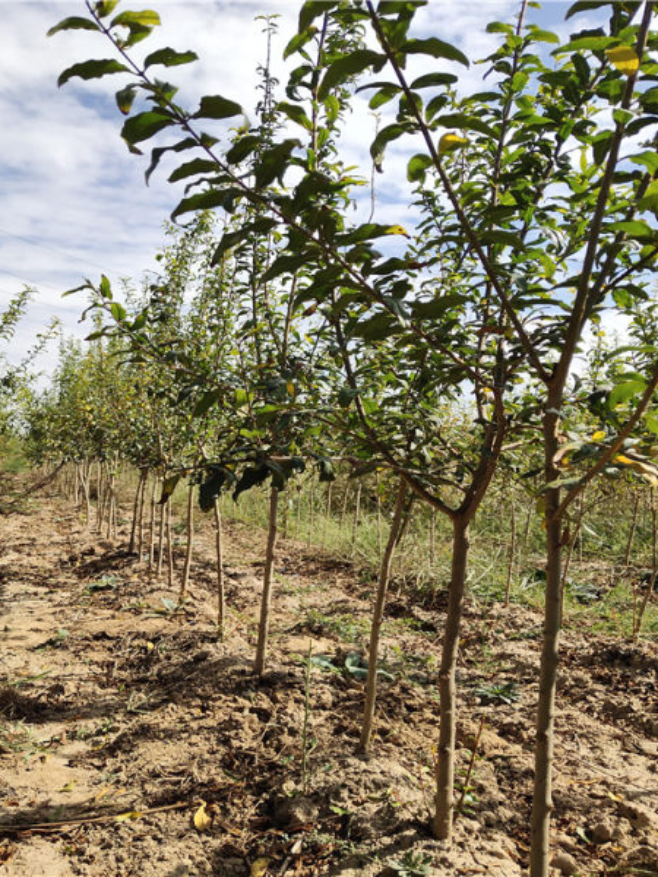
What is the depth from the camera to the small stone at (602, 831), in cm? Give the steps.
Edge pixels: (589, 831), (615, 831)
Actual span parallel to the image plane ≈ 12.7 cm
Apparent span = 615 − 589 = 26 px
Focal length ≈ 600 px
Distance = focal length × actual span ÷ apparent span = 600 × 12.7 ÷ 26 = 293.1 cm
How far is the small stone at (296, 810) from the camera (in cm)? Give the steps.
Edge pixels: (274, 811), (319, 811)
Actual span parallel to the image plane ≈ 23.5 cm
Apparent span = 319 − 274 = 45 px
Distance = focal length × actual span ÷ apparent span = 600 × 23.5 ÷ 45 = 313.3 cm
